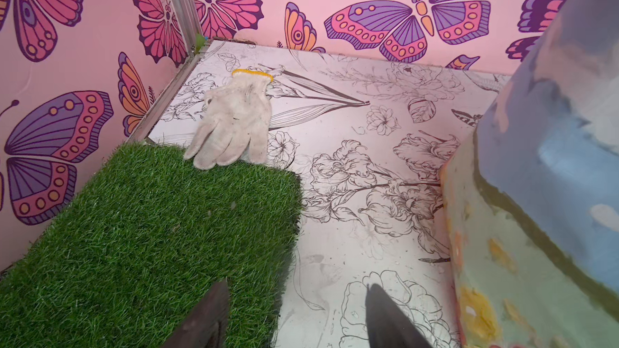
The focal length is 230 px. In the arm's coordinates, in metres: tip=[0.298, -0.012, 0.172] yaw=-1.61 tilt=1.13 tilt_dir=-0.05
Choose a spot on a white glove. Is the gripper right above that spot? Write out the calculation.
White glove: at (232, 122)
Spot straight below the gripper: (289, 333)
Offset right in the picture: about -0.089 m
Offset up in the picture: about 0.254 m
Picture right, in the arm's axes = (cos(yaw), sin(yaw)) = (cos(-1.61), sin(-1.61)) = (-0.039, -0.999)
Picture up, in the arm's axes = (-sin(yaw), cos(yaw)) = (0.999, -0.039)
Move = offset right * picture right + offset up * picture up = -0.089 * (-0.039, -0.999) + 0.254 * (0.999, -0.039) = (0.257, 0.079) m
Goal = tip + move = (0.298, -0.012) + (0.257, 0.079) = (0.555, 0.067) m
Length of the move = sqrt(0.257^2 + 0.079^2) = 0.269 m
Lined up (within 0.02 m)? 0.269 >= 0.02, so no
